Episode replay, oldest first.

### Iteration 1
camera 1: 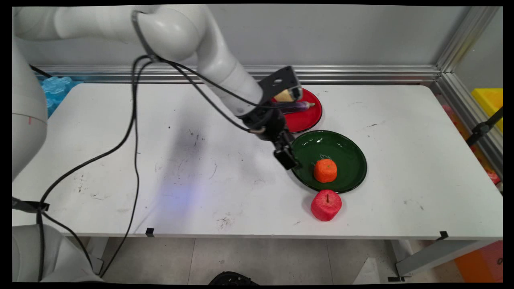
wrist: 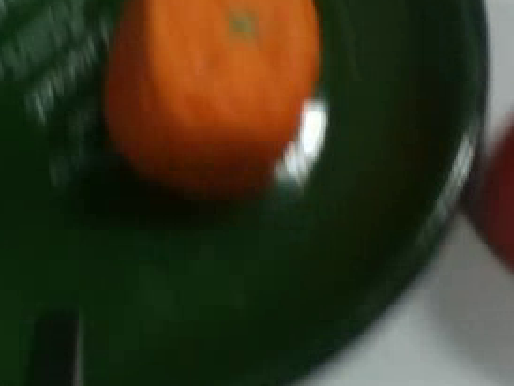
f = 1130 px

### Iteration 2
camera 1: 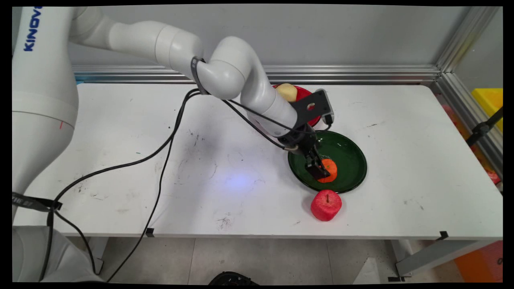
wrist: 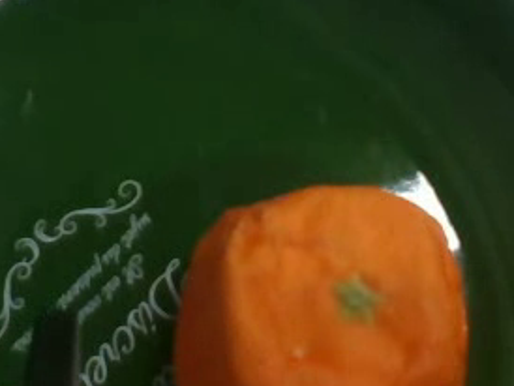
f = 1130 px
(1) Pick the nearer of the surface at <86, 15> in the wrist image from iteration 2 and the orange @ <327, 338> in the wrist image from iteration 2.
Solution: Closer: the orange @ <327, 338> in the wrist image from iteration 2
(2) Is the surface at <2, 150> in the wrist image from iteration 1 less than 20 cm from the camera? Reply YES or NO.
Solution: NO
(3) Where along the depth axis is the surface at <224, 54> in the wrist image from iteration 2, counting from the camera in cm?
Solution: I'd say 27.7 cm.
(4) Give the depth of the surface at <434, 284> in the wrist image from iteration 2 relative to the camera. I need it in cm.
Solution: Looks like 23.1 cm.
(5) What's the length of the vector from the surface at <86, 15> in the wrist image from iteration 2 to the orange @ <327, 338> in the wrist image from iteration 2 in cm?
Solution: Looks like 10.5 cm.
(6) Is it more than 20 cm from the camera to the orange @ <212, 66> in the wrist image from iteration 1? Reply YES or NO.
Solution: YES
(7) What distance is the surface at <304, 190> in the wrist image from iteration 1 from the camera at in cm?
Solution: Looks like 32.9 cm.
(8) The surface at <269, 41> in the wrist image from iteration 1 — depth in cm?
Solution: Roughly 30.0 cm.
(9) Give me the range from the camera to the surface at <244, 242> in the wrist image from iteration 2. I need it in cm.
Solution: Depth: 23.0 cm.
